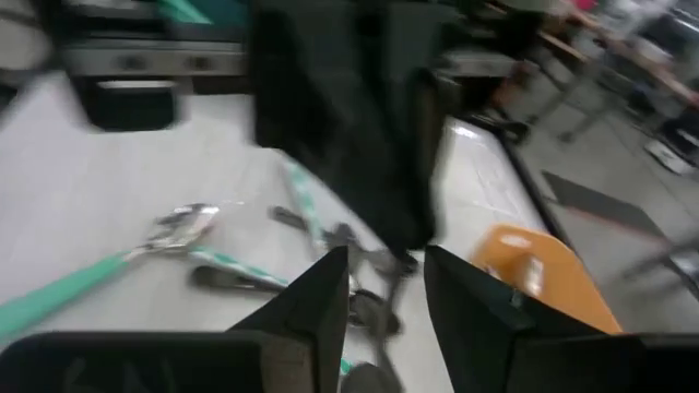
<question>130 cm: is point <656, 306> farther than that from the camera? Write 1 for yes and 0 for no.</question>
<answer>1</answer>
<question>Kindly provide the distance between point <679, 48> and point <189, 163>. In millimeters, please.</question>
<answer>4794 mm</answer>
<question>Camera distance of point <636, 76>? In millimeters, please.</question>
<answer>3336 mm</answer>
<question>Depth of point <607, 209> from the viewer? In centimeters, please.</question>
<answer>301.4 cm</answer>
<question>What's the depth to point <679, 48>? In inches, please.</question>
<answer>135.2 in</answer>
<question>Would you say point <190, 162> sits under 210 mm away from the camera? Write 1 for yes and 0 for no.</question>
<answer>0</answer>
